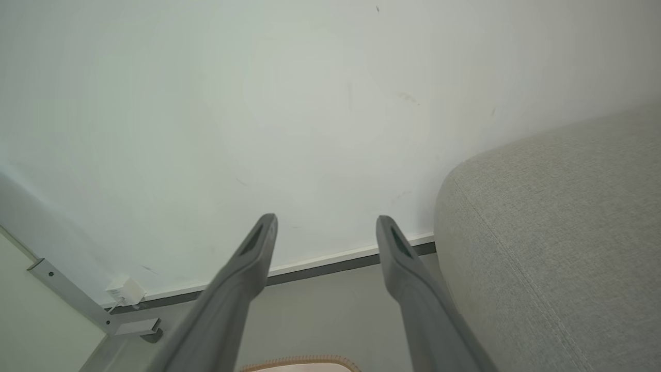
Seen from the camera, which is farther off, point (424, 155) or point (120, 237)? Point (120, 237).
Camera-to-point (310, 329) range in inches? About 25.5 inches.
From the camera, how far is point (385, 60) in inches? About 18.4 inches.
From where the camera is, is point (301, 214) the more distant one compared to point (482, 78)? Yes.
what is distance of point (255, 314) to the camera
I need it in inches. About 29.4 inches.
For the log: distance between point (482, 78) and point (120, 237) in inches? About 40.6 inches.
